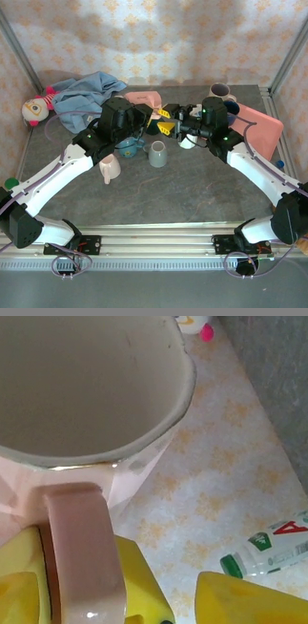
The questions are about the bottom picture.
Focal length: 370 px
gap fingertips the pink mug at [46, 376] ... 7.5 centimetres
